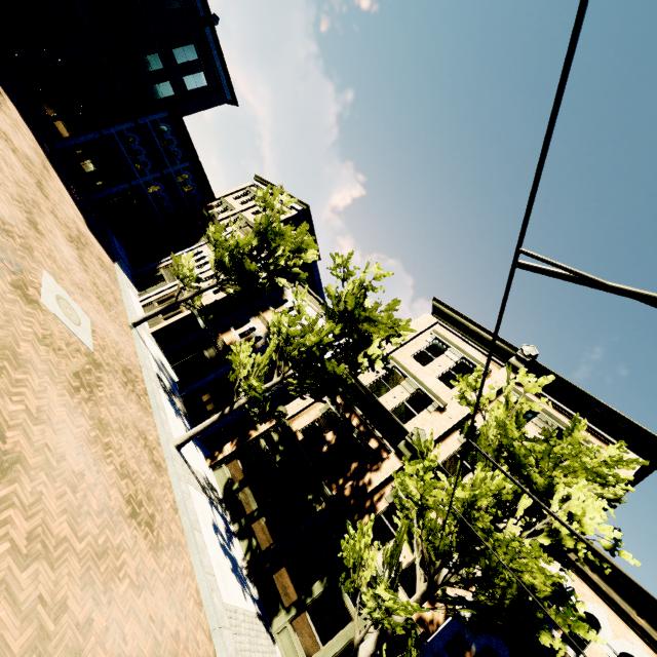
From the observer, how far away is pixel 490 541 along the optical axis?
705 cm

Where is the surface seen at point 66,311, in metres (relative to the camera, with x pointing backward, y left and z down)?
(-9.69, 7.73, -0.50)

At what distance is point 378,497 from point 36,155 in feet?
78.8

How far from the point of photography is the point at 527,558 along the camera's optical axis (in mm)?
6523

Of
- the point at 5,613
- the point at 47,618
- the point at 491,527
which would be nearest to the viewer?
the point at 5,613

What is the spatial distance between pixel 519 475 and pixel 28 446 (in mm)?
9988

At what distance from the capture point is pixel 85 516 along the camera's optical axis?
5.64 m

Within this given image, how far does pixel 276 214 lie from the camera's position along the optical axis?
17.4m

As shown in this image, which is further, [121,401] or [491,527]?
[121,401]

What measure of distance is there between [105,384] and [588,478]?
495 inches

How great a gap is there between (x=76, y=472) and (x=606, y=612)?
13981mm

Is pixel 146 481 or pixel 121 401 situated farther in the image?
pixel 121 401

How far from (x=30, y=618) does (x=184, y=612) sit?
4033 millimetres

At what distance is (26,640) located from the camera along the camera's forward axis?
3635mm

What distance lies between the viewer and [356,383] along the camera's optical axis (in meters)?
16.5

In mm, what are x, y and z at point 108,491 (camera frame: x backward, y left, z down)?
(-6691, 4485, 3314)

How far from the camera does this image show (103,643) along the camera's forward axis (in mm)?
4562

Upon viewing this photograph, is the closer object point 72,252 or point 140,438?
point 140,438

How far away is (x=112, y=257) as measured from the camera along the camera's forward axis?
22219 millimetres

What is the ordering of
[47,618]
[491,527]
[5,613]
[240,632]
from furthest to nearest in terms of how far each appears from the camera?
[240,632], [491,527], [47,618], [5,613]

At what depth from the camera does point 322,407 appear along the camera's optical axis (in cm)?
1631

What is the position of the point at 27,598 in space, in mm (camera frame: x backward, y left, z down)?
(-3898, 3576, 3210)

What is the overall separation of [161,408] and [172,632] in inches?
323
